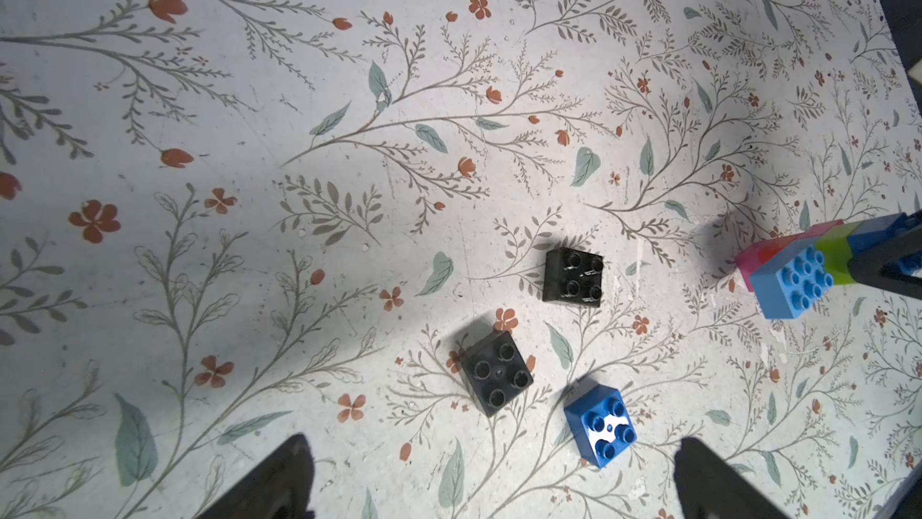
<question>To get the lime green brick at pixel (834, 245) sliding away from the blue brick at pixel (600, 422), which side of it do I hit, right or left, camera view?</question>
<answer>left</answer>
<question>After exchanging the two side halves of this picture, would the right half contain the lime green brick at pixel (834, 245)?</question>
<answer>no</answer>
